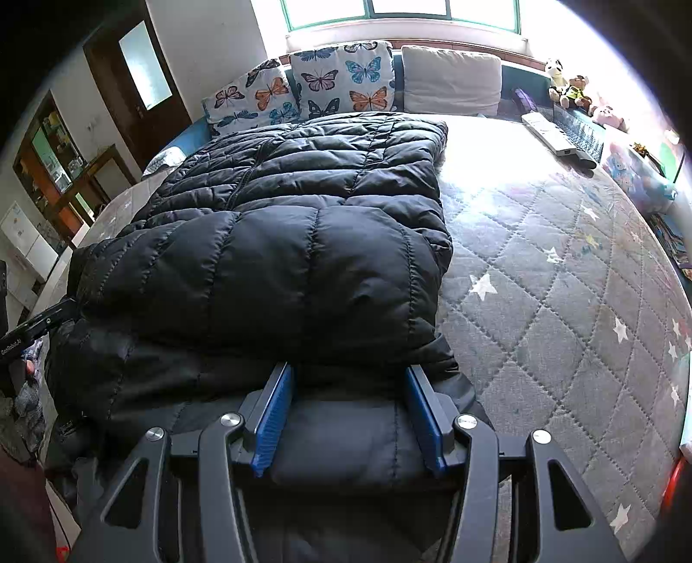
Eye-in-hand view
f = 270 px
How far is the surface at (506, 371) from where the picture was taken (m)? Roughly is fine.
0.13 meters
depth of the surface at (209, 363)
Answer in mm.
125 millimeters
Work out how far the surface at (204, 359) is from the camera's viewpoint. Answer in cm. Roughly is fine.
13 centimeters
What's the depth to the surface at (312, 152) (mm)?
275 millimeters
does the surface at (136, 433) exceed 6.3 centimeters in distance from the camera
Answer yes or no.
yes
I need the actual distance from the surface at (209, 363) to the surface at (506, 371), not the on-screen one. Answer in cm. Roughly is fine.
17 centimeters
